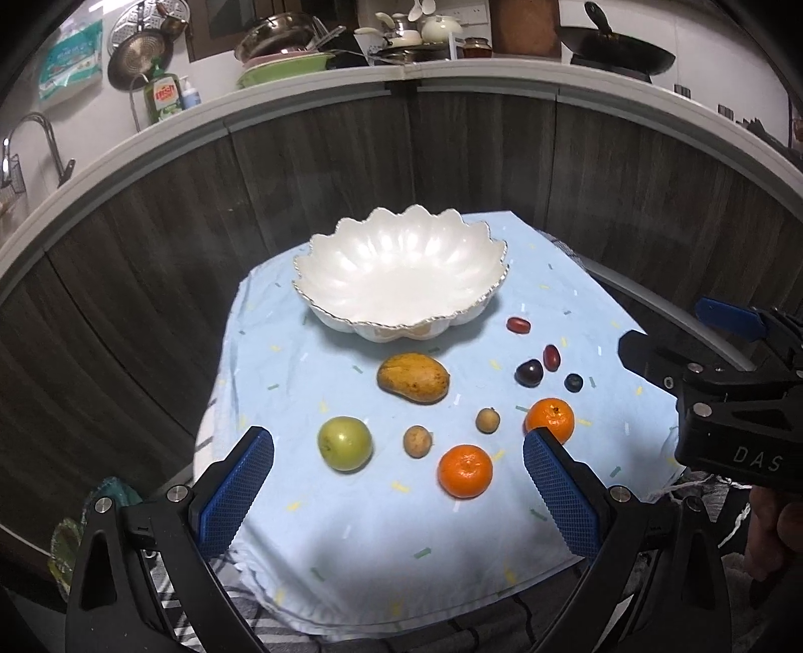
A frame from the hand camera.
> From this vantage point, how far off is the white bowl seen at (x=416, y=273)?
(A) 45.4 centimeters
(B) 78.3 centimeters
(A)
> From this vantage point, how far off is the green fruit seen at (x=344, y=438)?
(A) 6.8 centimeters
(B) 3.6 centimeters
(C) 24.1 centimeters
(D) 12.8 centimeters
(C)
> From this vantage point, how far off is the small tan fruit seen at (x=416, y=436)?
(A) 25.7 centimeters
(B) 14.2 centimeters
(A)
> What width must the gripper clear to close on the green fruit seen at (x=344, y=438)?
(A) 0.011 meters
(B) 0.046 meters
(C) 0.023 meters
(B)
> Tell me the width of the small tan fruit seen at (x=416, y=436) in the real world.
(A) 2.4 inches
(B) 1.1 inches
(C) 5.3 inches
(B)
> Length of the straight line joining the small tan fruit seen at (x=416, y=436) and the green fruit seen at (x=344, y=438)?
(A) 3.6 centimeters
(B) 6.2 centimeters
(B)
